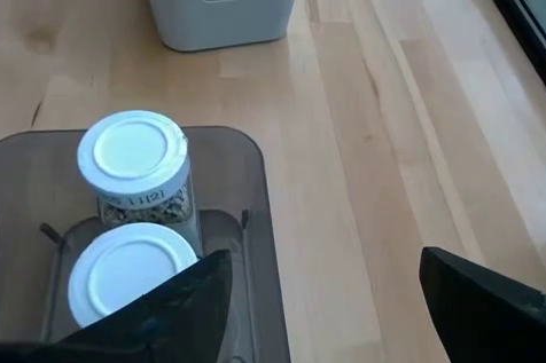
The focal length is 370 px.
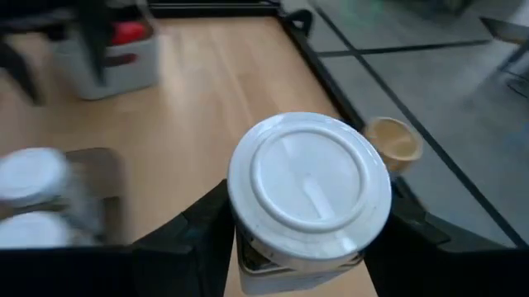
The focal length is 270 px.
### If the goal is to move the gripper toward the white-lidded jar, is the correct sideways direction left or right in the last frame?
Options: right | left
left

